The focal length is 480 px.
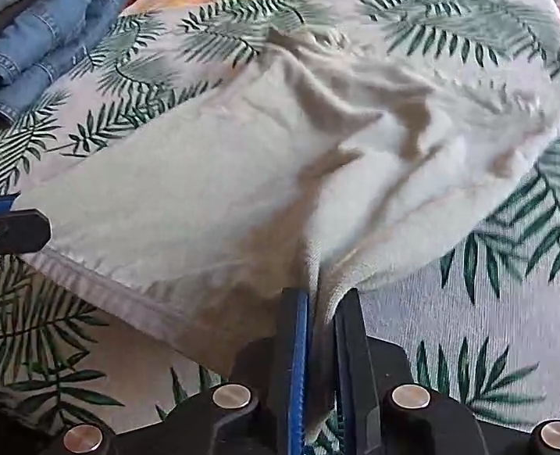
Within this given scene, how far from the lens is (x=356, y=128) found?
0.25 m

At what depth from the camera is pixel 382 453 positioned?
0.232ft

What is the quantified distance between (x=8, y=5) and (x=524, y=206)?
497 millimetres

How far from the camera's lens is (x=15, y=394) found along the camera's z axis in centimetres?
22.1

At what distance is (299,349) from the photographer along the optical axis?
9.5 cm

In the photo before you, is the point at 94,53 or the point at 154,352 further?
the point at 94,53

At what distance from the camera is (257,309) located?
15.1cm

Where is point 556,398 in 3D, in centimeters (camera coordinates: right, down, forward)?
(10.7, 7.0, 16.0)

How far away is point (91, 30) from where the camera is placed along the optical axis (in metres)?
0.50

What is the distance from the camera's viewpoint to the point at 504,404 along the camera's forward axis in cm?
16.6

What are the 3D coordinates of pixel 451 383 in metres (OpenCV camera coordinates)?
(0.067, 0.064, 0.179)

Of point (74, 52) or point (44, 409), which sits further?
point (74, 52)

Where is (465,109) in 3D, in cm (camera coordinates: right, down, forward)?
(10.4, -6.5, 25.3)

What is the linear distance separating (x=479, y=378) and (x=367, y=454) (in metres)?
0.13

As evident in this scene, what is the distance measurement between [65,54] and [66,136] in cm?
15.2

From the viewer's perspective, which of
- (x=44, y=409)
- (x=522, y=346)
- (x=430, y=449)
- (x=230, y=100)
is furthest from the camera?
(x=230, y=100)

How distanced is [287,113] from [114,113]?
7.51 inches

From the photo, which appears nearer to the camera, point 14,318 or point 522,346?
point 522,346

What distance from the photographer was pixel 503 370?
6.92 inches

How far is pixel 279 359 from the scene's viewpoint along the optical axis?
0.09 meters

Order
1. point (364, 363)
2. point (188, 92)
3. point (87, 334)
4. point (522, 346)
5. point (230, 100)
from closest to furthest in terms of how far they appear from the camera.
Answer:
point (364, 363) < point (522, 346) < point (87, 334) < point (230, 100) < point (188, 92)

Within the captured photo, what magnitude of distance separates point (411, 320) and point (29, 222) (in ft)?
0.56

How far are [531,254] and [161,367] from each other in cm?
18.2
